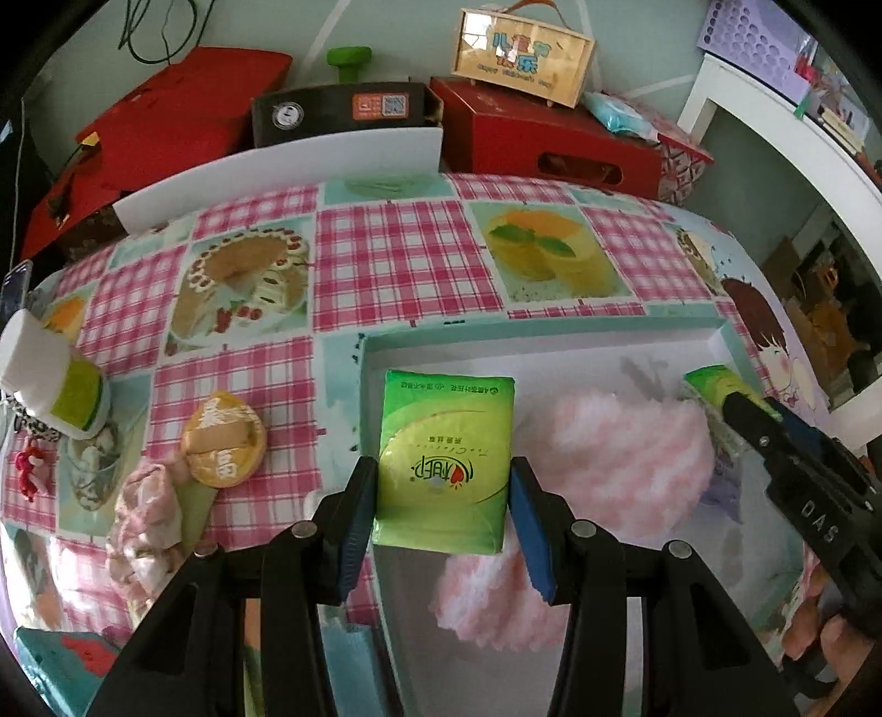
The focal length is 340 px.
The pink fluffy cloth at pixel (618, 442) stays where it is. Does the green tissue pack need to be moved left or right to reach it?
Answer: Right
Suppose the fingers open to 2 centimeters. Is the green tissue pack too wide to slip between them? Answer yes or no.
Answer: Yes
